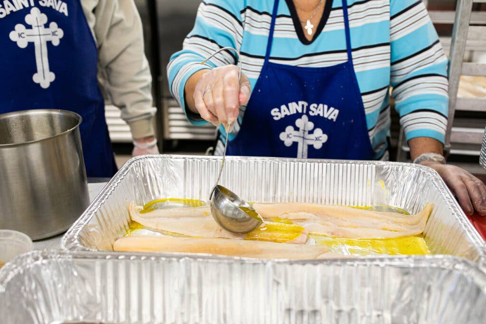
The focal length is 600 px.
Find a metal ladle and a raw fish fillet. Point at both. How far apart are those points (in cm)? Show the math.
Metal ladle: at (227, 199), depth ≈ 96.8 cm
Raw fish fillet: at (220, 246), depth ≈ 91.8 cm
Difference across the image ≈ 7.1 cm
Depth difference = 96.8 - 91.8 = 5.0 cm
Distance = √(difference across the image² + depth difference²) = √(7.1² + 5.0²) = 8.7 cm
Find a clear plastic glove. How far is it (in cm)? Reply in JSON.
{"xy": [221, 95], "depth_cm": 90.7}
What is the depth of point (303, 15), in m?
1.181
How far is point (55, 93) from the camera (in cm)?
124.5
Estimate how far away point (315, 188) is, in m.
1.095
